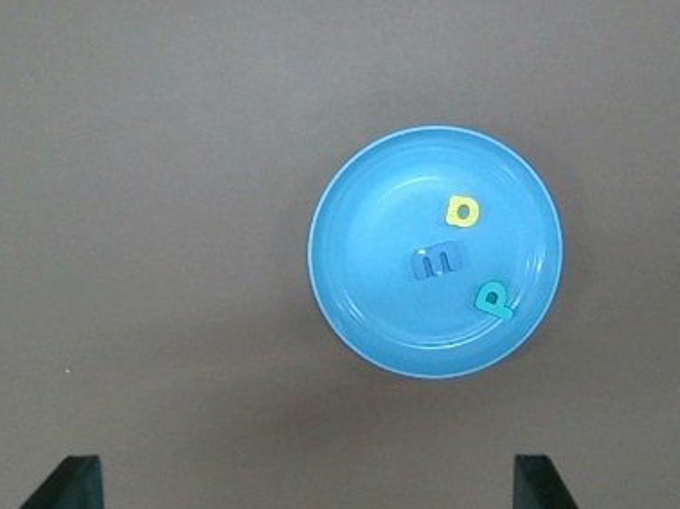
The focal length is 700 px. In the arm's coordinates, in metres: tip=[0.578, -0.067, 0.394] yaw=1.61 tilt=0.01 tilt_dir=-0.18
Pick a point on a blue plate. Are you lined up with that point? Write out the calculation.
Blue plate: pixel (434, 236)
Going straight down, the gripper lands at: (343, 237)
Gap right in the picture ≈ 0.072 m
Gap up in the picture ≈ -0.002 m
Picture right, in the arm's axes = (cos(yaw), sin(yaw)) = (cos(1.61), sin(1.61)) = (-0.039, 0.999)
Picture up, in the arm's axes = (-sin(yaw), cos(yaw)) = (-0.999, -0.039)
Move = gap right × picture right + gap up × picture up = 0.072 × (-0.039, 0.999) + (-0.002) × (-0.999, -0.039) = (-0.001, 0.072) m
New position = tip + move = (0.578, -0.067) + (-0.001, 0.072) = (0.577, 0.005) m
Length of the move = √((-0.001)² + 0.072²) = 0.072 m
Lined up (within 0.02 m)? 0.072 ≥ 0.02, so no
